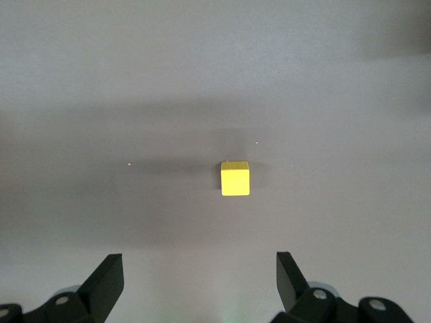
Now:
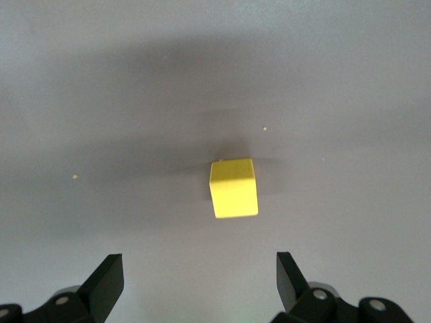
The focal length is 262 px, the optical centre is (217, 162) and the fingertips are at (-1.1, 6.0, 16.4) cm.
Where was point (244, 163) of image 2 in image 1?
[242, 162]
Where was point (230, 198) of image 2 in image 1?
[233, 181]
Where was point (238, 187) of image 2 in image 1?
[238, 174]
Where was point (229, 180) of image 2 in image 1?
[232, 169]
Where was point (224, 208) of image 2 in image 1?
[228, 188]
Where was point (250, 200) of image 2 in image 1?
[245, 183]
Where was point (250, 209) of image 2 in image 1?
[245, 191]
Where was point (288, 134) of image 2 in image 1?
[272, 147]
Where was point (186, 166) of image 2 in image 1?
[203, 163]
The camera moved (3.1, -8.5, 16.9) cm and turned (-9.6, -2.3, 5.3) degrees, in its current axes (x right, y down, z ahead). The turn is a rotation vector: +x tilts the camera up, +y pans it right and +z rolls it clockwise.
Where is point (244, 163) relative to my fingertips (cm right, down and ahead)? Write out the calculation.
In image 1: (242, 162)
Lens distortion: small
With the camera's turn undone = (242, 162) rotated by (9.6, 2.3, -5.3) degrees = (251, 115)
Parallax in y = 115 - 163 = -48 px
Pixels from centre = 115 - 162 = -47 px
Depth = (focal length · move down - pixels from centre · move ahead) / parallax = (262 · (-8.5) - (-47) · 16.9) / (-48) = (-2227 - (-794.3)) / (-48) = -1432.7 / (-48) = 29.8 cm
Right of the camera = (x - centre x) · depth / focal length = (244 - 217) · 29.8 / 262 = 3.1 cm
Down from the camera = (y - centre y) · depth / focal length = (163 - 162) · 29.8 / 262 = 0.1 cm
From the fingertips = (right, down, depth) - fingertips = (3.1, 0.1, 29.8) - (-1.1, 6.0, 16.4) = (4.2, -5.9, 13.4) cm
If I closed now, would that point be between the fingertips? no
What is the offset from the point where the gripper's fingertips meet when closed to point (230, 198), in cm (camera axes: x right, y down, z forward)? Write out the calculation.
In image 1: (233, 181)
Lens distortion: small
With the camera's turn undone = (233, 181) rotated by (9.6, 2.3, -5.3) degrees = (243, 135)
Parallax in y = 135 - 198 = -63 px
Pixels from centre = 135 - 162 = -27 px
Depth = (focal length · move down - pixels from centre · move ahead) / parallax = (262 · (-8.5) - (-27) · 16.9) / (-63) = (-2227 - (-456.3)) / (-63) = -1770.7 / (-63) = 28.1 cm
Right of the camera = (x - centre x) · depth / focal length = (230 - 217) · 28.1 / 262 = 1.4 cm
Down from the camera = (y - centre y) · depth / focal length = (198 - 162) · 28.1 / 262 = 3.9 cm
From the fingertips = (right, down, depth) - fingertips = (1.4, 3.9, 28.1) - (-1.1, 6.0, 16.4) = (2.5, -2.1, 11.7) cm
If I closed now, would that point be between the fingertips? no
